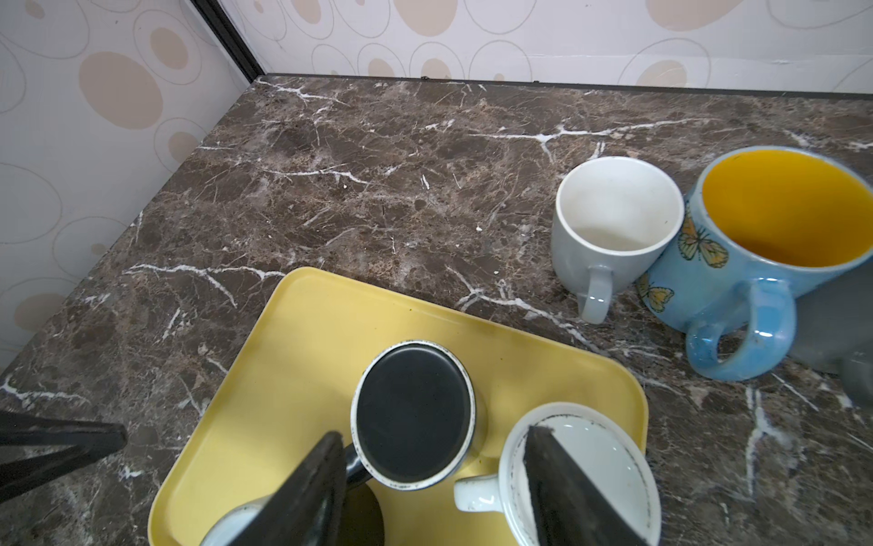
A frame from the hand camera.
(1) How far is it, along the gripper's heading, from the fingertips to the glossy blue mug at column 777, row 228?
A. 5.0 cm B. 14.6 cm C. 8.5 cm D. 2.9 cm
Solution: B
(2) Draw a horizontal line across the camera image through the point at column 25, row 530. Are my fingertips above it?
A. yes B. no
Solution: A
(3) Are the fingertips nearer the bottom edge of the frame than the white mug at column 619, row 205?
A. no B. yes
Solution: B
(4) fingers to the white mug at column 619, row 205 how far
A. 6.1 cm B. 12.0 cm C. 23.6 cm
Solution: C
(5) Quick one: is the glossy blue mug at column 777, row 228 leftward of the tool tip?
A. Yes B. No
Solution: B
